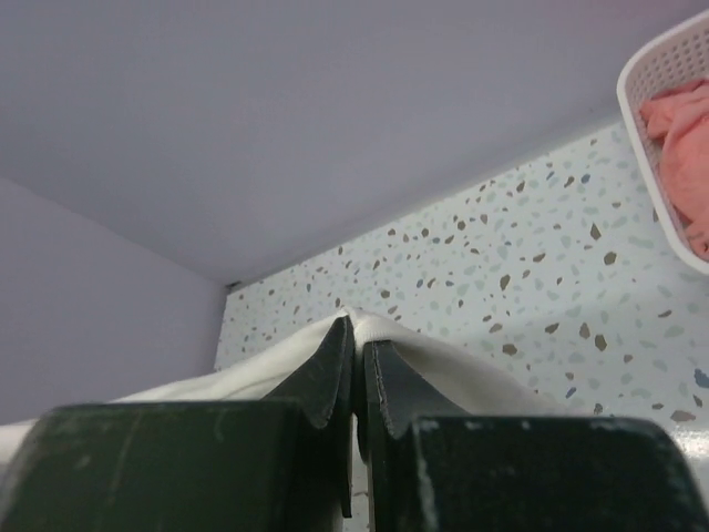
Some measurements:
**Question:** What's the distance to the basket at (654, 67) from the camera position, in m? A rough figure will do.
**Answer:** 0.54

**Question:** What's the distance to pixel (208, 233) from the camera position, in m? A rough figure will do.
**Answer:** 0.94

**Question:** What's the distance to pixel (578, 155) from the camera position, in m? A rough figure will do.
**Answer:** 0.64

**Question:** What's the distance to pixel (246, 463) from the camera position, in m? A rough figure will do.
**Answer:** 0.03

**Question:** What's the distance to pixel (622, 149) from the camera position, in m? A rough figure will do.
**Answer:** 0.61

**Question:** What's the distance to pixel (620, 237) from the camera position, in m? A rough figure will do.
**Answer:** 0.56

